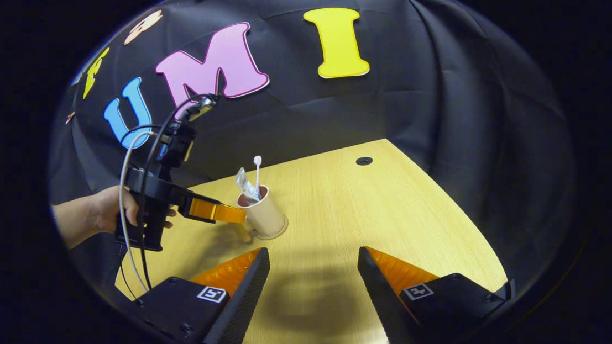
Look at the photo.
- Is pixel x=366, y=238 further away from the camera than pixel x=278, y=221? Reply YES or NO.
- NO
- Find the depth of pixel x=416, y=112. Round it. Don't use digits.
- Fifty-four centimetres
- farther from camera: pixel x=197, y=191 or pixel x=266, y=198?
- Pixel x=197, y=191
